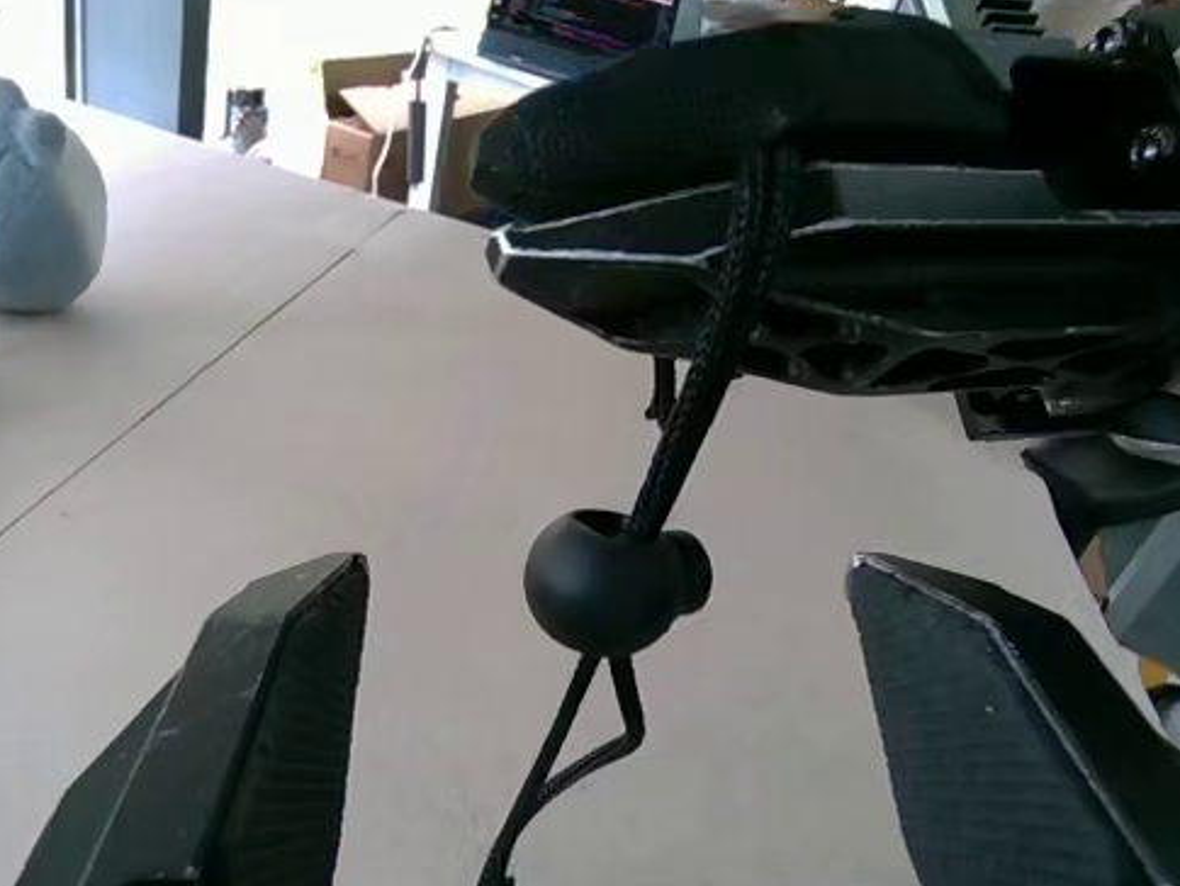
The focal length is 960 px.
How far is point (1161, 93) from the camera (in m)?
0.10
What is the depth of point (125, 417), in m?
0.36
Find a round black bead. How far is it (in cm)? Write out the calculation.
Position in the image: (611, 582)
Opposite edges: (596, 655), (630, 531)
Size in pixels = √((630 − 596)² + (655 − 531)²) = 129 px
True size ≈ 1.4 cm
Depth = focal length × true size / size in pixels = 960 × 1.4 / 129 = 10.4 cm
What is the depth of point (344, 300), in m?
0.48
